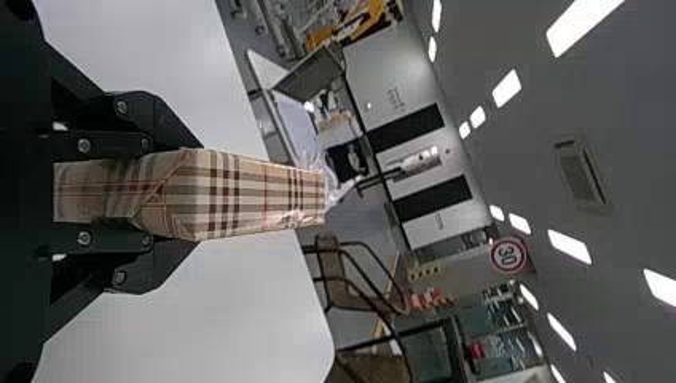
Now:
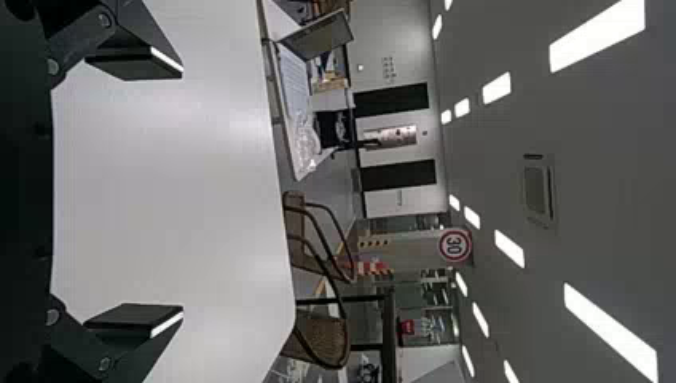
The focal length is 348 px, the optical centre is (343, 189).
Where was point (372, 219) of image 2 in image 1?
[416, 249]
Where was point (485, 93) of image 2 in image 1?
[496, 96]
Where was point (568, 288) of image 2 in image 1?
[651, 274]
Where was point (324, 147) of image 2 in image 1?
[342, 181]
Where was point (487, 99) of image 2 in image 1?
[499, 102]
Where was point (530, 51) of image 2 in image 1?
[526, 43]
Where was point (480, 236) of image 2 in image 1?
[534, 241]
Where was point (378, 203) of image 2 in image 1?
[419, 231]
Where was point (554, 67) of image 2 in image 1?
[557, 52]
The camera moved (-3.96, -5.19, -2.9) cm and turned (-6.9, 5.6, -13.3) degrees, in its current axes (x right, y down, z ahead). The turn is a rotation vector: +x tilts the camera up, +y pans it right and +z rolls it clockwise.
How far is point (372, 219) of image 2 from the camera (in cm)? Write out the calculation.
In image 1: (416, 249)
Lens distortion: small
Without the rotation = (416, 249) rotated by (6.9, -5.6, 13.3) degrees = (370, 217)
Disparity in x = 370 - 372 = -2 px, too small to triangulate
Estimated depth ≈ 1121.0 cm
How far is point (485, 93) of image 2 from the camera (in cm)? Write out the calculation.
In image 1: (496, 96)
Lens distortion: small
Without the rotation = (496, 96) rotated by (6.9, -5.6, 13.3) degrees = (483, 89)
Disparity in y = 89 - 93 = -4 px, too small to triangulate
Estimated depth ≈ 580.3 cm
